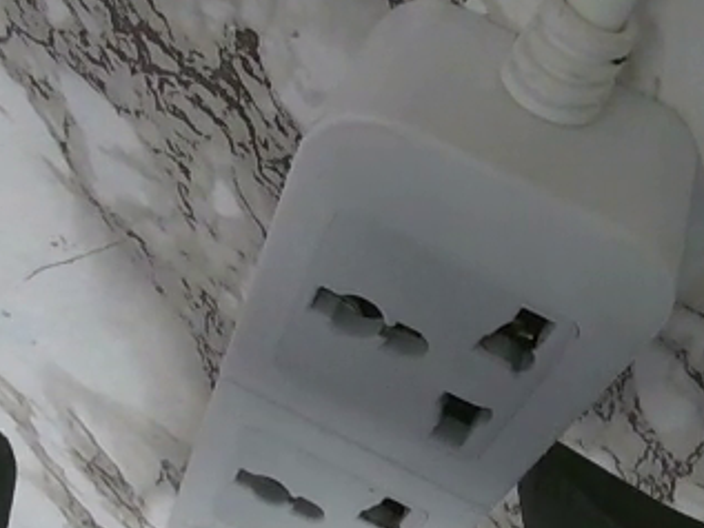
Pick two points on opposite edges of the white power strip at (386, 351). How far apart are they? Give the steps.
Actual span ≈ 4.7 cm
Endpoints: (254, 287), (556, 434)
Span in the image = √((556 − 254)² + (434 − 287)²) = 336 px
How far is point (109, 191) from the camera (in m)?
0.164
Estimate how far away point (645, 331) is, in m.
0.103
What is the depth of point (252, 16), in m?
0.129
